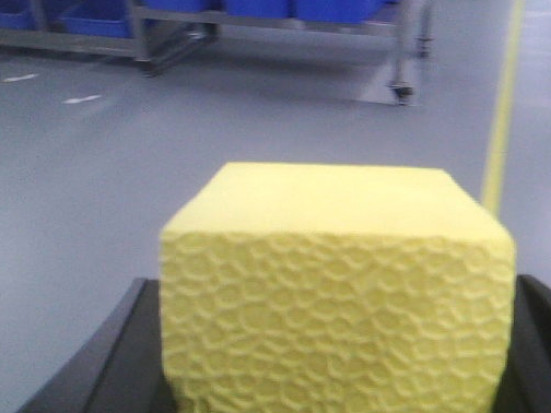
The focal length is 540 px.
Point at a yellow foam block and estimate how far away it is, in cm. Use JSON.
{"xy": [335, 271], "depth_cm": 8.2}
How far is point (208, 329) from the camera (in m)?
0.09
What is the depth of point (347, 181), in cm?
10.4
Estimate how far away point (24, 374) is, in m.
1.30
